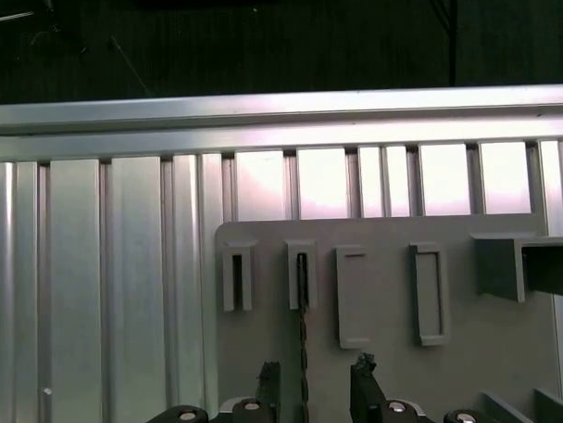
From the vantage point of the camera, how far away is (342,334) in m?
0.212

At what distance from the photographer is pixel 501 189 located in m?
0.234

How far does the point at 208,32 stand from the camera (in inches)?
40.98

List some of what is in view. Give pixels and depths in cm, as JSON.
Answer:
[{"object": "grey fixture plate", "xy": [389, 377], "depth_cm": 22.1}]

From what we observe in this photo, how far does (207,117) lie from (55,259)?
0.131 m

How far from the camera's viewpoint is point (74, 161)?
0.234 metres

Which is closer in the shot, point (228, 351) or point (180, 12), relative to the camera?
point (228, 351)

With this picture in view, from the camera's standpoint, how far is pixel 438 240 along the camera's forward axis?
226 millimetres

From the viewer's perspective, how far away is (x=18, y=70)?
40.48 inches

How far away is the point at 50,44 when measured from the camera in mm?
1034

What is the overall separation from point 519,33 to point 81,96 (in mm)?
1267

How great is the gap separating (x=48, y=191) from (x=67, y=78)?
98.2cm

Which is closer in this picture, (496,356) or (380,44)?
(496,356)

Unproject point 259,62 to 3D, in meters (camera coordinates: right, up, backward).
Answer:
(-0.061, 0.419, -1.035)

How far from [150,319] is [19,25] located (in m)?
1.198

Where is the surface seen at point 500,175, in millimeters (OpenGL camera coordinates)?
(142, 23, -235)

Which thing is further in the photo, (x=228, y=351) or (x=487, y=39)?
(x=487, y=39)

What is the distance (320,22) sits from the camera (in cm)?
104.8
